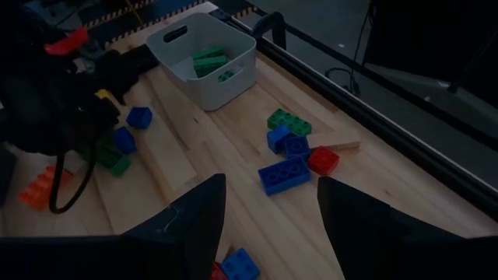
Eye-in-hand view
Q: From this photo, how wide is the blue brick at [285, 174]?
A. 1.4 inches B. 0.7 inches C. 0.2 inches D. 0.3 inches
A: A
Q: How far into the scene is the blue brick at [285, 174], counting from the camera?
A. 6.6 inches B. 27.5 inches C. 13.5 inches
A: C
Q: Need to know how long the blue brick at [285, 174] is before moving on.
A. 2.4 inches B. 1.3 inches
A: A
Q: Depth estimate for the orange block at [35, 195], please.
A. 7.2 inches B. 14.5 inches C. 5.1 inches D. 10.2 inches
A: B
